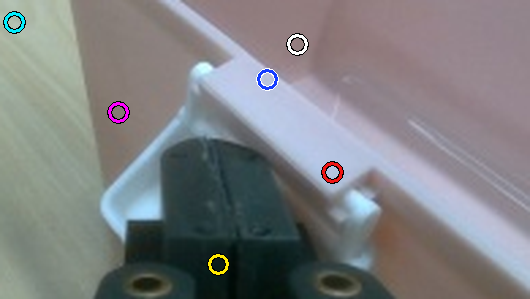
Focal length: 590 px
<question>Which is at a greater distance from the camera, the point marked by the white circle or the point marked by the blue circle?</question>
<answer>point marked by the white circle</answer>
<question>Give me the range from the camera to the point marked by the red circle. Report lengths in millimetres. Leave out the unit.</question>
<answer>89</answer>
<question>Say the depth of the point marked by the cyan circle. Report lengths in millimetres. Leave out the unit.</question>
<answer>309</answer>
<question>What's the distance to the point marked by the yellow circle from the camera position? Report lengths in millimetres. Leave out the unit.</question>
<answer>74</answer>
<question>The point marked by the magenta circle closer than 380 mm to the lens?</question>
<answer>yes</answer>
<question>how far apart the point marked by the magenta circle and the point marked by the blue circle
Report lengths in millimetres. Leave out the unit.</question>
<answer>83</answer>
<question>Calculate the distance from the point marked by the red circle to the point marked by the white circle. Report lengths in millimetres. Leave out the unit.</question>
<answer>202</answer>
